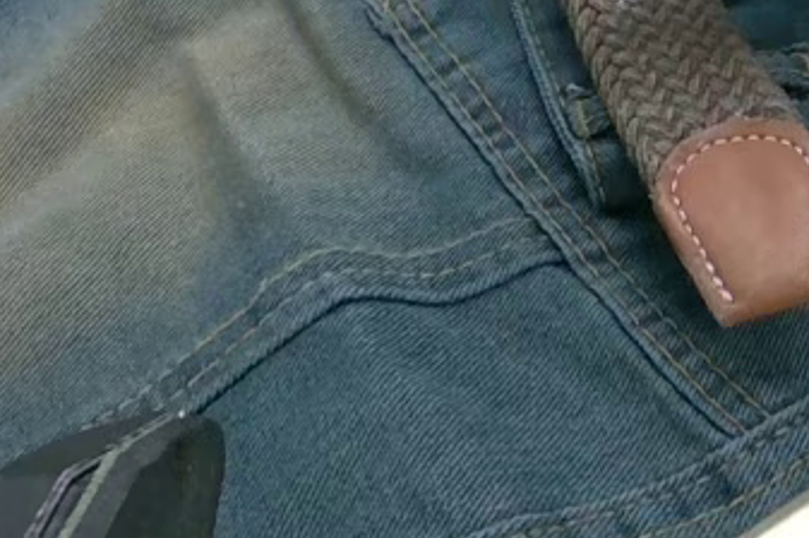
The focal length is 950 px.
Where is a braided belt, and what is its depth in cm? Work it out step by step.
Position in the image: (738, 176)
Edge pixels: (602, 96), (738, 29)
Size in pixels = sqrt((738 - 602)**2 + (96 - 29)**2) = 152 px
Physical size ~ 2.9 cm
Depth = focal length * physical size / size in pixels = 950 * 2.9 / 152 = 18.1 cm
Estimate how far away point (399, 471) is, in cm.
18.2
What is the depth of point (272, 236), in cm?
21.7
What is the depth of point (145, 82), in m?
0.247
